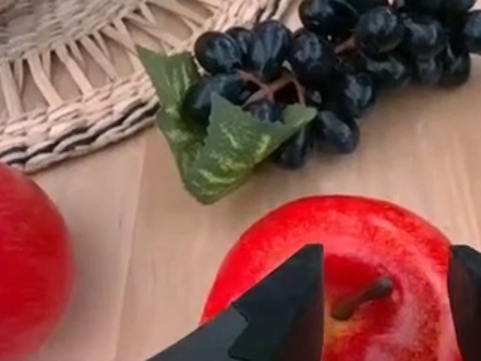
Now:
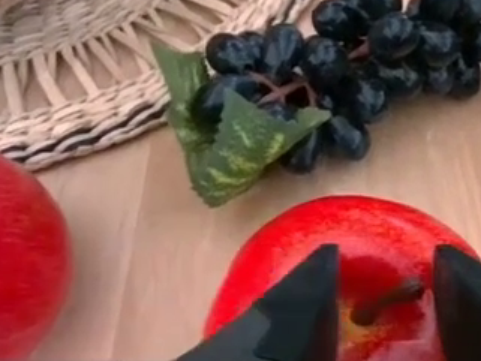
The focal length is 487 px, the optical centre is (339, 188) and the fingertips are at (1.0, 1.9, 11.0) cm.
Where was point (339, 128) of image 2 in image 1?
[327, 122]
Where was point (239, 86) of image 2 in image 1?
[226, 86]
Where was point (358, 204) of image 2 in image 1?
[335, 205]
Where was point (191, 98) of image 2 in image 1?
[181, 98]
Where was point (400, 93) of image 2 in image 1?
[389, 86]
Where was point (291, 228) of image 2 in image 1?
[273, 230]
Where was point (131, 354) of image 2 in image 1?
[132, 350]
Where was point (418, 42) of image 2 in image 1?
[404, 36]
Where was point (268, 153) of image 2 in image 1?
[256, 153]
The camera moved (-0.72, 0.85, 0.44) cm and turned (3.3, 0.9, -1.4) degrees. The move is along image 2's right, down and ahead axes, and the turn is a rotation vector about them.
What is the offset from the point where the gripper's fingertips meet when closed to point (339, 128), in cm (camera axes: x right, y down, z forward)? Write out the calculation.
Match in image 1: (327, 122)
Lens distortion: small
With the camera's turn undone = (327, 122) rotated by (-3.3, -0.9, 1.4) degrees = (321, 150)
Shift in y = 150 - 128 = 22 px
Pixels from centre = 150 - 188 = -38 px
Depth = (focal length · move down - pixels from centre · move ahead) / shift = (487 · 0.85 - (-38) · 0.44) / 22 = (413.95 - (-16.72)) / 22 = 430.67 / 22 = 19.6 cm
Right of the camera = (x - centre x) · depth / focal length = (339 - 339) · 19.6 / 487 = 0.0 cm
Down from the camera = (y - centre y) · depth / focal length = (128 - 188) · 19.6 / 487 = -2.4 cm
Offset = (right, down, depth) - fingertips = (0.0, -2.4, 19.6) - (1.0, 1.9, 11.0) = (-1.0, -4.3, 8.6) cm
Between the fingers? no
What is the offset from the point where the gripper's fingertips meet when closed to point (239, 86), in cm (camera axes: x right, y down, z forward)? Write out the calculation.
Match in image 1: (226, 86)
Lens distortion: small
With the camera's turn undone = (226, 86) rotated by (-3.3, -0.9, 1.4) degrees = (221, 112)
Shift in y = 112 - 86 = 26 px
Pixels from centre = 112 - 188 = -76 px
Depth = (focal length · move down - pixels from centre · move ahead) / shift = (487 · 0.85 - (-76) · 0.44) / 26 = (413.95 - (-33.44)) / 26 = 447.39 / 26 = 17.2 cm
Right of the camera = (x - centre x) · depth / focal length = (239 - 339) · 17.2 / 487 = -3.5 cm
Down from the camera = (y - centre y) · depth / focal length = (86 - 188) · 17.2 / 487 = -3.6 cm
Offset = (right, down, depth) - fingertips = (-3.5, -3.6, 17.2) - (1.0, 1.9, 11.0) = (-4.5, -5.5, 6.2) cm
Between the fingers? no
